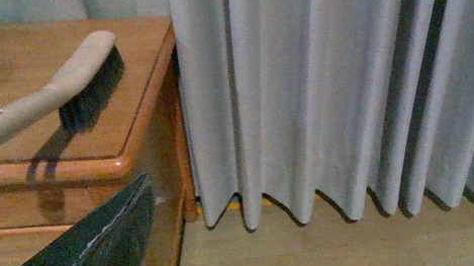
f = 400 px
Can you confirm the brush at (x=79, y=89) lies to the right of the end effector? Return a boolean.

False

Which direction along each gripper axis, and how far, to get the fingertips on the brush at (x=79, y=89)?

Left: 22.3 cm; down: 13.3 cm; forward: 29.3 cm

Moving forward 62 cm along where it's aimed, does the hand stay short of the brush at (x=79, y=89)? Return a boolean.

False

